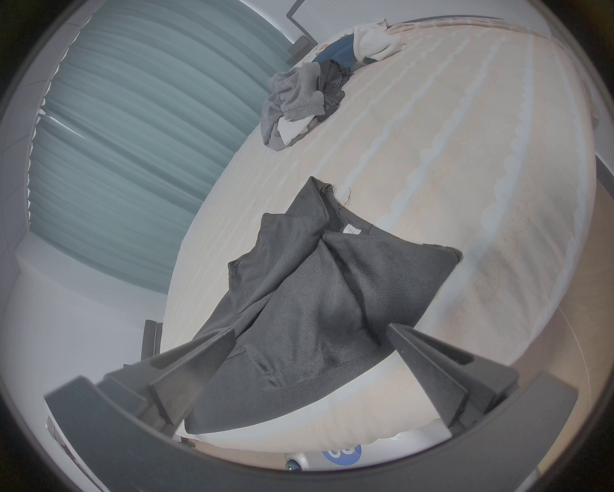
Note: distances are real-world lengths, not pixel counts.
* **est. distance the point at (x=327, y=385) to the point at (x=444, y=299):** 4.3 inches
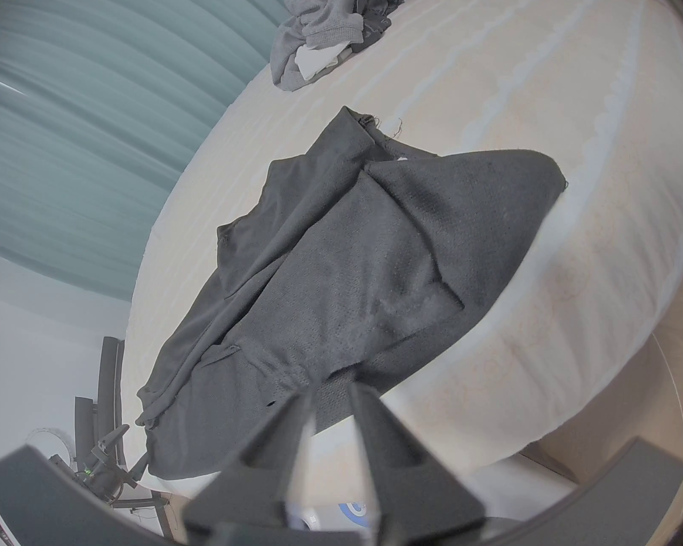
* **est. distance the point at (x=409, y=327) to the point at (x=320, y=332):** 1.9 inches
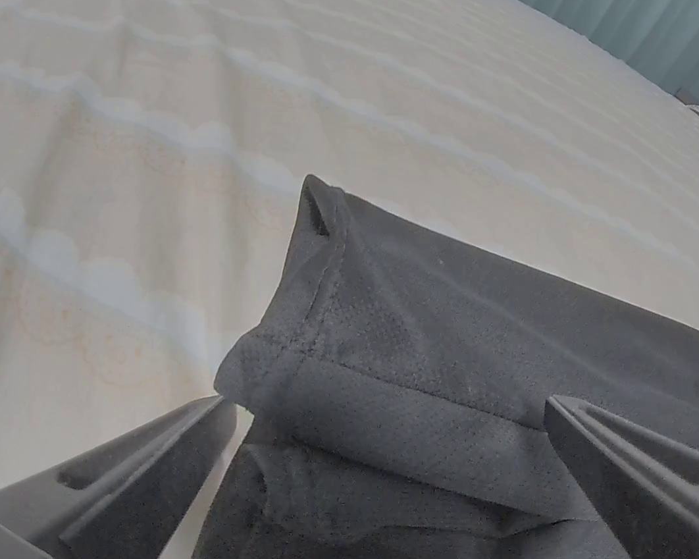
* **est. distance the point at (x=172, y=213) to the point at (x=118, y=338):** 2.0 inches
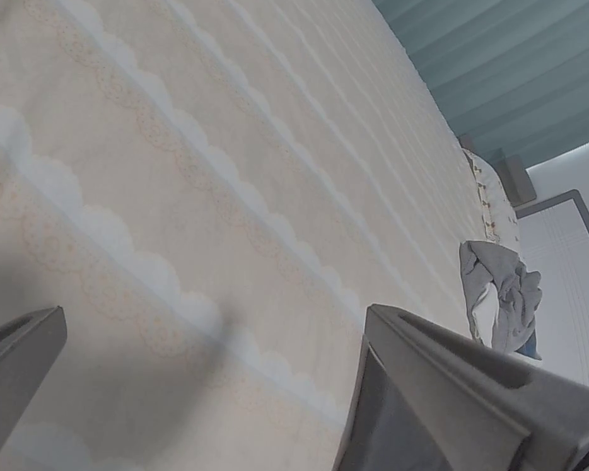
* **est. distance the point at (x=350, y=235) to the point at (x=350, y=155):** 3.6 inches
